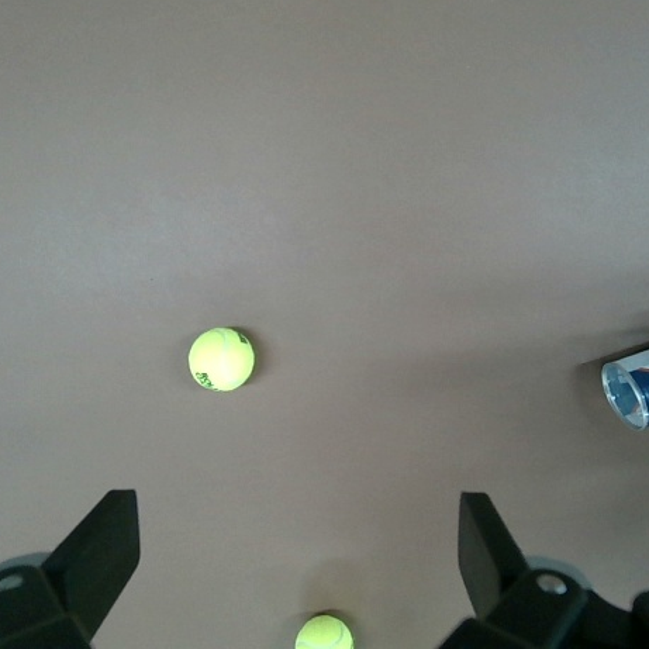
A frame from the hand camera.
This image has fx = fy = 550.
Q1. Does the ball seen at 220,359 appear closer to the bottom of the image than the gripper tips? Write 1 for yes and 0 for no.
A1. 0

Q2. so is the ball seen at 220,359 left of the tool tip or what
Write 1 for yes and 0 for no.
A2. 1

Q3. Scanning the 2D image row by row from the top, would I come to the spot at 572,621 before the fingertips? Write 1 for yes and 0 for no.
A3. 0

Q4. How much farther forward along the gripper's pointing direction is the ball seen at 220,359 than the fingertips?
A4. 0.410 m

